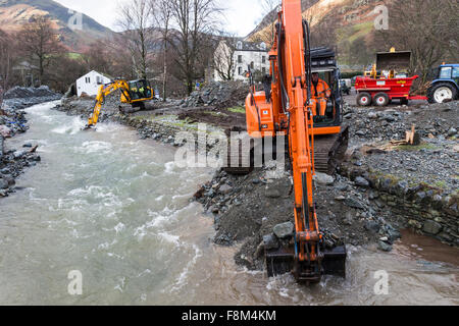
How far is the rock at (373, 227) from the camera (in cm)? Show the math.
Opposite edges: (364, 226), (380, 226)
True size ≈ 28.9 cm
Size in pixels = 380 − 364 = 16 px
Focal length ≈ 300 px
Depth = focal length × true size / size in pixels = 300 × 28.9 / 16 = 541.9 cm
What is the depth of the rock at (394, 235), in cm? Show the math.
Opposite edges: (391, 228), (391, 242)
True size ≈ 27.5 cm
Size in pixels = 242 − 228 = 14 px
Depth = focal length × true size / size in pixels = 300 × 27.5 / 14 = 589.3 cm
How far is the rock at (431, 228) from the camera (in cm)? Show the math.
Opposite edges: (421, 227), (441, 227)
True size ≈ 38.9 cm
Size in pixels = 441 − 421 = 20 px
Depth = focal length × true size / size in pixels = 300 × 38.9 / 20 = 583.5 cm
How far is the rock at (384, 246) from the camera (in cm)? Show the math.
Opposite edges: (377, 243), (392, 248)
True size ≈ 27.7 cm
Size in pixels = √((392 − 377)² + (248 − 243)²) = 16 px
Depth = focal length × true size / size in pixels = 300 × 27.7 / 16 = 519.4 cm
